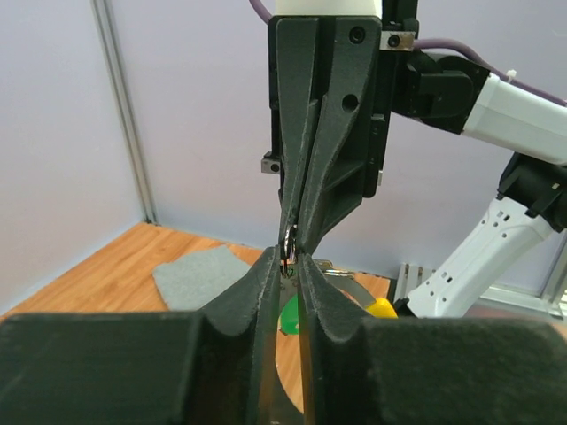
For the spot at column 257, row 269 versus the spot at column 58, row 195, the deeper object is the spot at column 58, row 195.
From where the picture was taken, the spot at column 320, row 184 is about 162 mm away.
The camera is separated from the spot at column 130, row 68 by 831 mm.
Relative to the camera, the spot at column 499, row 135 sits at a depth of 333 mm.
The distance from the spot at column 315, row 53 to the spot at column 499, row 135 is 249 mm.
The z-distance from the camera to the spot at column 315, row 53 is 174 mm.
